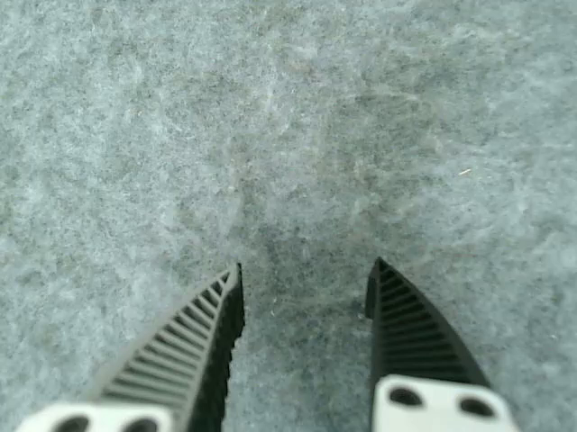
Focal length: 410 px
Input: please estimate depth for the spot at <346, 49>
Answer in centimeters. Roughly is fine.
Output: 15 cm
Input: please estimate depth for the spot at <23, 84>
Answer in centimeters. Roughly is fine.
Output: 17 cm
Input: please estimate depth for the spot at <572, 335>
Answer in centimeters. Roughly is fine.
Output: 13 cm
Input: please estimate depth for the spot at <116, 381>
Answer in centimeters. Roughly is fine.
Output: 8 cm
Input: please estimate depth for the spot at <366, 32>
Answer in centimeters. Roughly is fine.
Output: 15 cm
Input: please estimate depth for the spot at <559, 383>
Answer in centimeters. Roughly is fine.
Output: 13 cm
